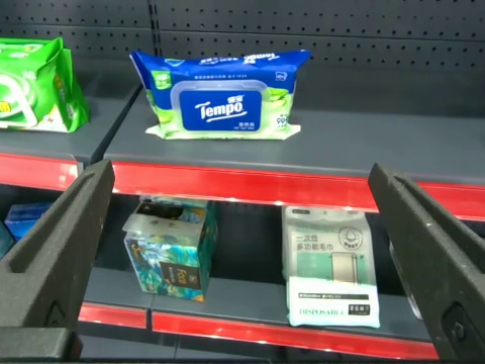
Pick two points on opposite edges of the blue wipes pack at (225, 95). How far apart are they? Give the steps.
Actual span ~ 17.7 cm
Endpoints: (147, 95), (293, 95)
Span in pixels = 293 - 147 = 146 px
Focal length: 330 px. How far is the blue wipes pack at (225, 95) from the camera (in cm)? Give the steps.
Depth = focal length * actual span / span in pixels = 330 * 17.7 / 146 = 40.0 cm
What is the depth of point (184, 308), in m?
0.70
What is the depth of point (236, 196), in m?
0.41
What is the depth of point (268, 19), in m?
0.57
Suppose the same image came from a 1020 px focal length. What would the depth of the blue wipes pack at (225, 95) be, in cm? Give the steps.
Depth = focal length * actual span / span in pixels = 1020 * 17.7 / 146 = 123.7 cm
